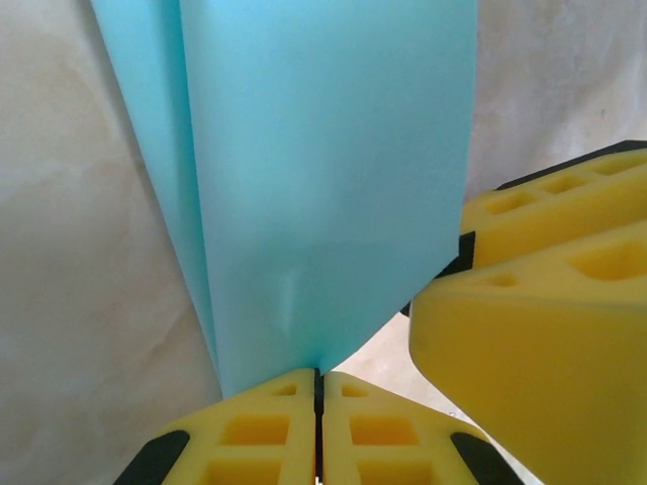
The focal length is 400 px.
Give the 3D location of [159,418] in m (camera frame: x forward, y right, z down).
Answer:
(0.086, -0.034, 0.038)

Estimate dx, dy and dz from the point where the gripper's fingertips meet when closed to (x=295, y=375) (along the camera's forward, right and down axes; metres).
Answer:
(-0.008, -0.005, -0.006)

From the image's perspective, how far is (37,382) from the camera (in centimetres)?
7.2

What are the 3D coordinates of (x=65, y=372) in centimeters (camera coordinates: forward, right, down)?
(7.4, -4.7, 2.4)

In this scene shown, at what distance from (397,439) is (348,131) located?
0.182 feet

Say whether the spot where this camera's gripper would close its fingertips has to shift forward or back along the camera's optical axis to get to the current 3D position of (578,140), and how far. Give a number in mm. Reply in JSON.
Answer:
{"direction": "forward", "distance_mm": 76}

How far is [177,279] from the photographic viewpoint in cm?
8.3

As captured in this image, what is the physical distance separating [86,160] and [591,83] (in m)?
0.193

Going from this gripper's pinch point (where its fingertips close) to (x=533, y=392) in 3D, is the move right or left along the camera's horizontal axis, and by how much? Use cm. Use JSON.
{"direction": "right", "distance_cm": 2.8}

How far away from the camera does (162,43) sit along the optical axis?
6.6cm

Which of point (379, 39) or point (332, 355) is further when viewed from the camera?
point (332, 355)

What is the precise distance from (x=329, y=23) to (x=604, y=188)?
6.2 cm

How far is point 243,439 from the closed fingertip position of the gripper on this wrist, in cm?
2.6

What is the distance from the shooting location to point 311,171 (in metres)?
0.069

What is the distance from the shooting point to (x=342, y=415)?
0.069 m

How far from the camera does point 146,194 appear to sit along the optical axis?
77 mm

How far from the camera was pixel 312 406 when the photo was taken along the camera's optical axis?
7.2 cm

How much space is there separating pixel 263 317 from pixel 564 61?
15.4 cm

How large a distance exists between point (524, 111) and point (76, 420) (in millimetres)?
161

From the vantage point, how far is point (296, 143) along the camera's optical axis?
0.219ft

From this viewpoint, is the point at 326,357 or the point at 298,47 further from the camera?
the point at 326,357

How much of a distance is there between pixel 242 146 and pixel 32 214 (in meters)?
0.038

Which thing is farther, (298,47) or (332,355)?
(332,355)

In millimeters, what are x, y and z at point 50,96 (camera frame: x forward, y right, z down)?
(65, -44, -25)

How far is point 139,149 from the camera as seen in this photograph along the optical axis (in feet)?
0.243
